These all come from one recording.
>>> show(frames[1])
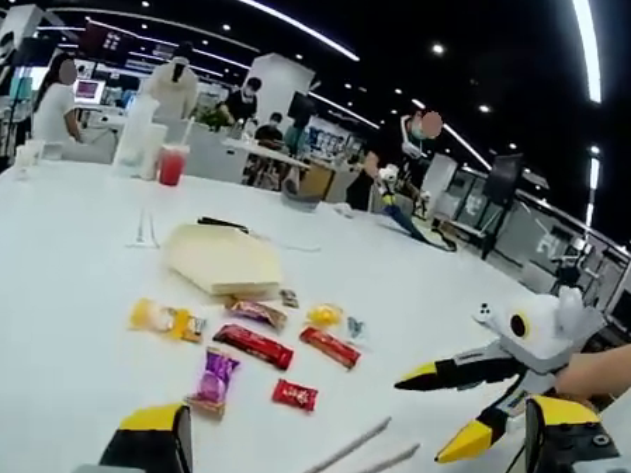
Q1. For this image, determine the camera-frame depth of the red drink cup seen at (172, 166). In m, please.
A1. about 0.81 m

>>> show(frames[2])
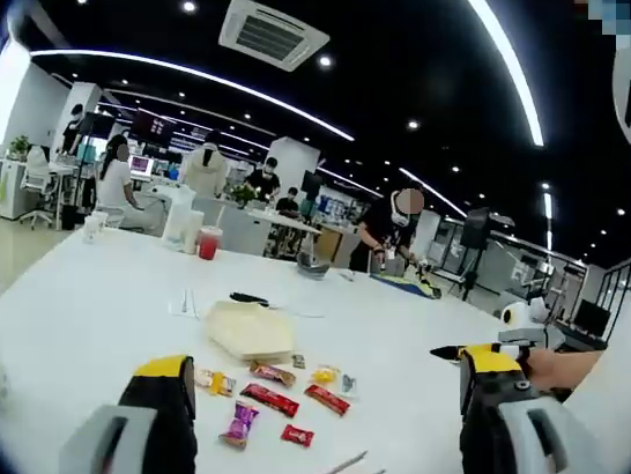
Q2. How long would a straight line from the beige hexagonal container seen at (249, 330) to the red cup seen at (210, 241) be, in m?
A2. about 0.49 m

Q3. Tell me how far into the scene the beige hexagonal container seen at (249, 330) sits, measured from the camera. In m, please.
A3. about 0.52 m

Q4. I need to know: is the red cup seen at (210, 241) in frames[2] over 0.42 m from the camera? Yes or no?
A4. yes

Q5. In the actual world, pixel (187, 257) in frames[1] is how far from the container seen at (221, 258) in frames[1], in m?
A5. about 0.06 m

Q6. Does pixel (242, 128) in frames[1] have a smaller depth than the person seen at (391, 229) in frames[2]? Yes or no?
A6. no

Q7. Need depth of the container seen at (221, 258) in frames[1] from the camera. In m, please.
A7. about 0.50 m

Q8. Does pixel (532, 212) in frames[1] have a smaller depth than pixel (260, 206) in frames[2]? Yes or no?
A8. no

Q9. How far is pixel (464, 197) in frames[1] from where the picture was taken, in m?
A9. about 5.69 m

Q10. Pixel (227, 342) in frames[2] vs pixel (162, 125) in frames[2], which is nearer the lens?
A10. pixel (227, 342) in frames[2]

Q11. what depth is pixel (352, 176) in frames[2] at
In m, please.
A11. about 6.03 m

